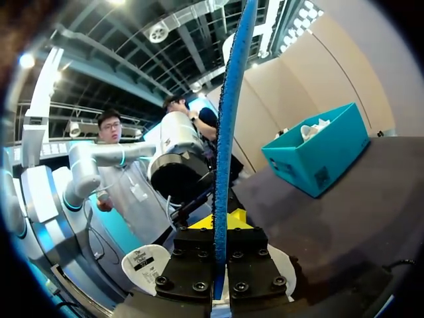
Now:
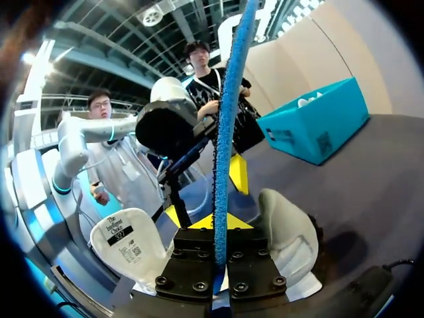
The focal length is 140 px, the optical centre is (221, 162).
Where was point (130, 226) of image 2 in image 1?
[151, 257]
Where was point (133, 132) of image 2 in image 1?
[142, 156]
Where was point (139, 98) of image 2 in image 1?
[147, 114]
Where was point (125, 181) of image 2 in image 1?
[133, 202]
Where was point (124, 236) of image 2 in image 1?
[146, 264]
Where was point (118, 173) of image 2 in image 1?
[127, 194]
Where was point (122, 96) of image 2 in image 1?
[130, 111]
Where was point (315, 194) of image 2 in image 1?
[309, 228]
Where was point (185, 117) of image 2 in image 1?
[195, 168]
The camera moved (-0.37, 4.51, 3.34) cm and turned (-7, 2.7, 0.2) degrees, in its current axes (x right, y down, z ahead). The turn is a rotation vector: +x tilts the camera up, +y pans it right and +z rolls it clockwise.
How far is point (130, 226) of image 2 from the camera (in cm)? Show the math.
In image 1: (151, 257)
Lens distortion: too large to triangulate
Depth ~ 11.8 cm
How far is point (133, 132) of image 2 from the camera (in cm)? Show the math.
In image 1: (142, 156)
Lens distortion: too large to triangulate
Depth ~ 58.2 cm
